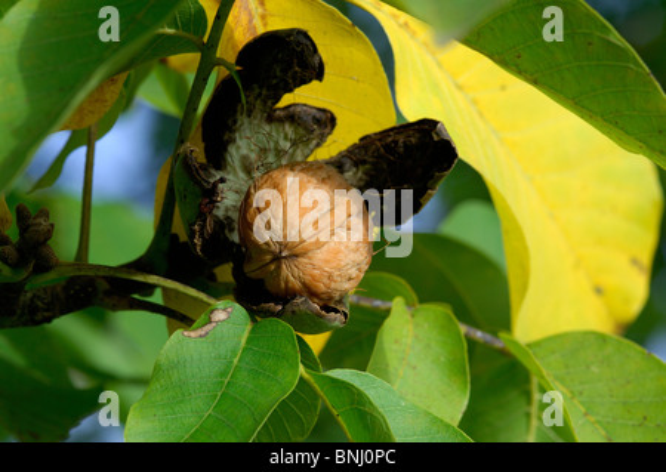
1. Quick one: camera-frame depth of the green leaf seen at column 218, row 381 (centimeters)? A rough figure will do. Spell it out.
twenty-seven centimetres
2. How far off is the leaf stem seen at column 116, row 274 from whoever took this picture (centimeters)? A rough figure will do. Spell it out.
twenty-nine centimetres
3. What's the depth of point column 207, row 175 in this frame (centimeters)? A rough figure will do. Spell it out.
twenty-nine centimetres
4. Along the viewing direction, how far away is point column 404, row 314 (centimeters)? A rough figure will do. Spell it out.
thirty-four centimetres
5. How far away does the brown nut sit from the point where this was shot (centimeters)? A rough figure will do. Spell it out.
twenty-nine centimetres
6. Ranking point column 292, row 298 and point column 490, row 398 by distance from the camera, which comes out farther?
point column 490, row 398
